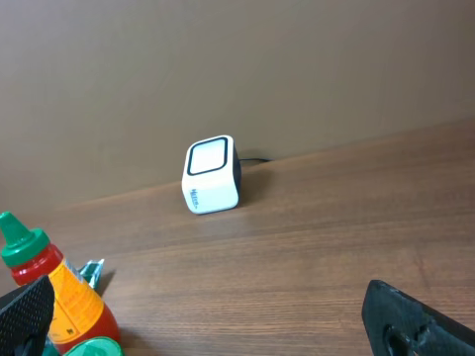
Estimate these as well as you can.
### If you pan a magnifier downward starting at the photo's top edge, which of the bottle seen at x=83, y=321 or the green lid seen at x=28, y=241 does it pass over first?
the green lid

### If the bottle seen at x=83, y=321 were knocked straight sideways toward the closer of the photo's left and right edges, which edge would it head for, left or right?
left

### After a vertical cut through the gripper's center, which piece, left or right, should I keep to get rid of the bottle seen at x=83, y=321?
right

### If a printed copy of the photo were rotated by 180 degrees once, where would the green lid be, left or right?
right

